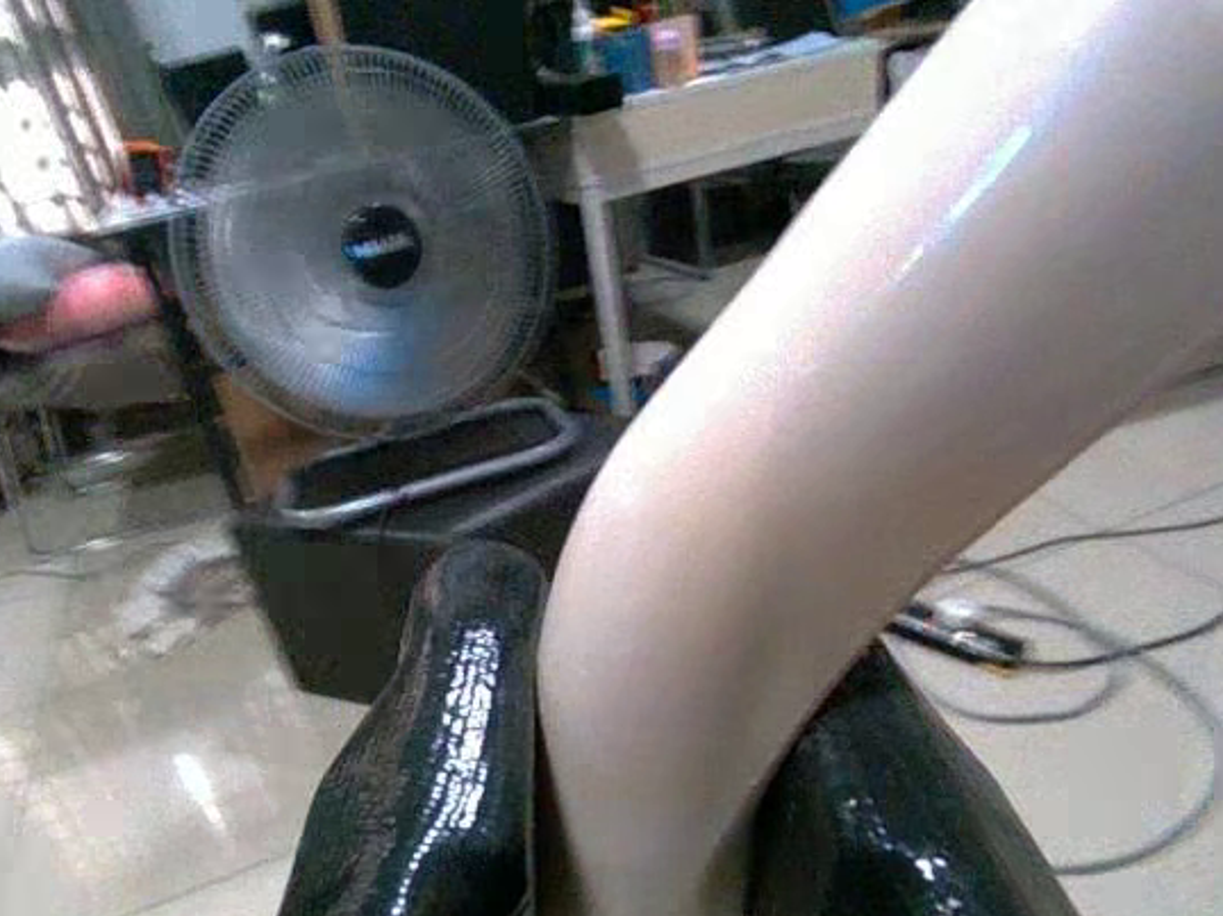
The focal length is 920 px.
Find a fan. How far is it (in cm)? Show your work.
Position in the image: (360, 255)
Endpoints: (192, 324), (545, 218)
Apparent span = √((545 - 192)² + (324 - 218)²) = 369 px
True span ≈ 42.5 cm
Depth = focal length · true span / apparent span = 920 · 42.5 / 369 = 106.0 cm
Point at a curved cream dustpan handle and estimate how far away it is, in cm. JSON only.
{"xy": [1051, 221], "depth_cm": 7.6}
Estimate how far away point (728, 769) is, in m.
0.06
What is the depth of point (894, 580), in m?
0.06
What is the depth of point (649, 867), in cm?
6.7
